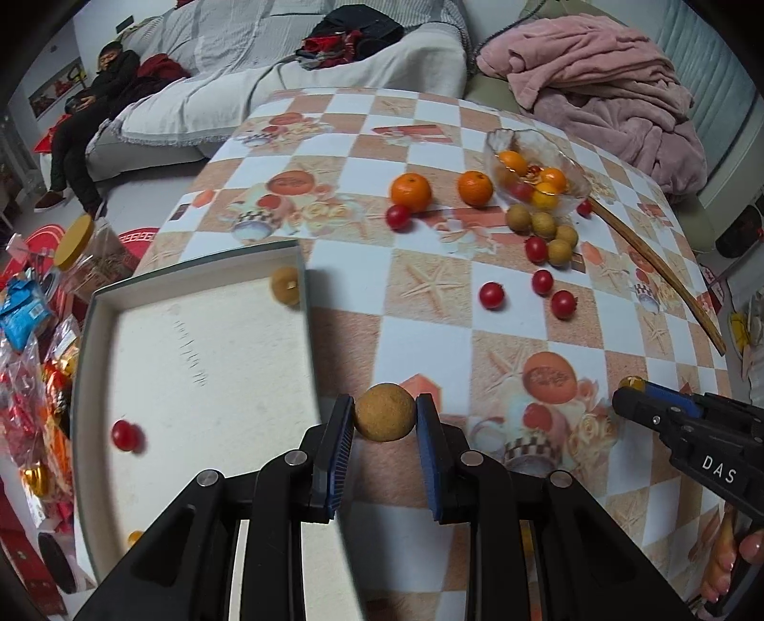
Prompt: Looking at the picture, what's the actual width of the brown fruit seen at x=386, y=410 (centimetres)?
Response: Probably around 2.3 cm.

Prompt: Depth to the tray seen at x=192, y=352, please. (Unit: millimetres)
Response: Approximately 184 mm.

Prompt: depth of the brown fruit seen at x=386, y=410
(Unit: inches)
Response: That's 4.2 in.

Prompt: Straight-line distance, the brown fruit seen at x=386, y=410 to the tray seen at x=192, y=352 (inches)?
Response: Around 6.4 in.

